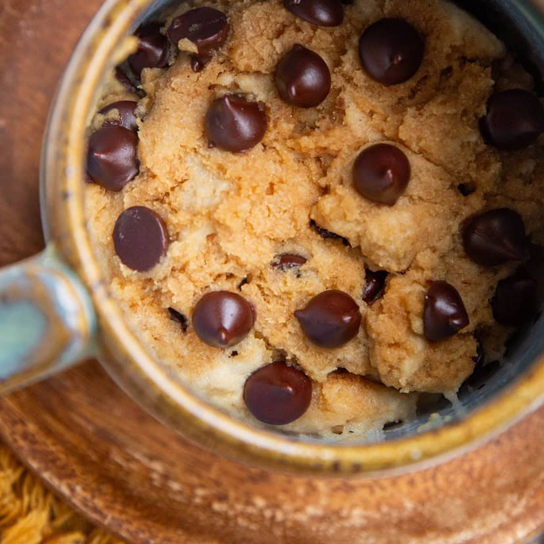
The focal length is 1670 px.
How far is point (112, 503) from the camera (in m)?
0.29
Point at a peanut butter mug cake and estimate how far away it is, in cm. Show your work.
Position in the image: (325, 194)
Edge pixels: (165, 20), (481, 364)
Size in the image = sqrt((481 - 165)^2 + (364 - 20)^2) = 467 px
Actual size ≈ 7.7 cm
Distance from the camera = focal length * actual size / size in the image = 1670 * 7.7 / 467 = 27.5 cm
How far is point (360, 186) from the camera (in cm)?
27.2
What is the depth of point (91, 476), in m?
0.29
